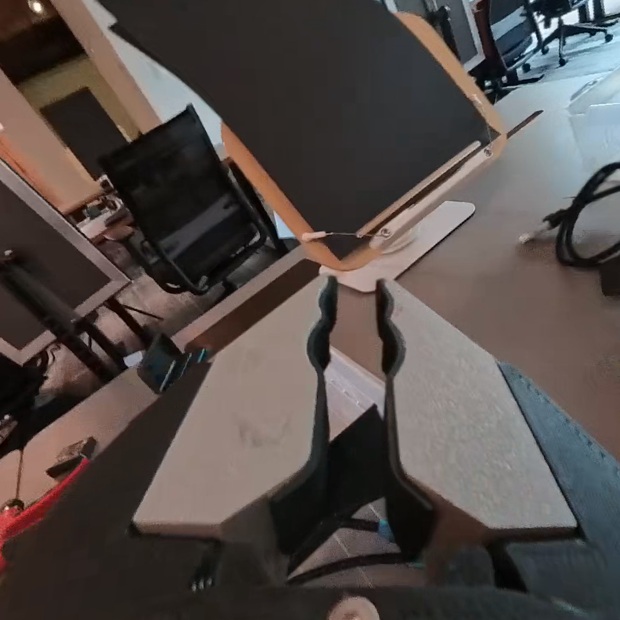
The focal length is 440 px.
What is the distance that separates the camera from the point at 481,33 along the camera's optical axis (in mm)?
2602

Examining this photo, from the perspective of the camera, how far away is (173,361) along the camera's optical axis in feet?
1.911

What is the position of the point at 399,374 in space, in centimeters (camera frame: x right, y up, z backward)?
(2.0, -1.4, -9.1)

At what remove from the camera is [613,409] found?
30.0 centimetres

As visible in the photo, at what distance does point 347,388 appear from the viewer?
37.2 cm

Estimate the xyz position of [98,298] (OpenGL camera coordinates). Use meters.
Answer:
(-0.376, 0.017, -0.847)

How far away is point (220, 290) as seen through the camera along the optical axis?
2819 millimetres

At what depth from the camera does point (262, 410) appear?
0.277ft

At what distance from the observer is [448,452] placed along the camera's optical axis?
0.072 metres

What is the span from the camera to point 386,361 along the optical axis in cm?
10.6

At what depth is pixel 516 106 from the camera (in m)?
0.894

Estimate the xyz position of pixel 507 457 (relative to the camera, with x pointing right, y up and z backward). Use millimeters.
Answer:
(34, -25, -70)
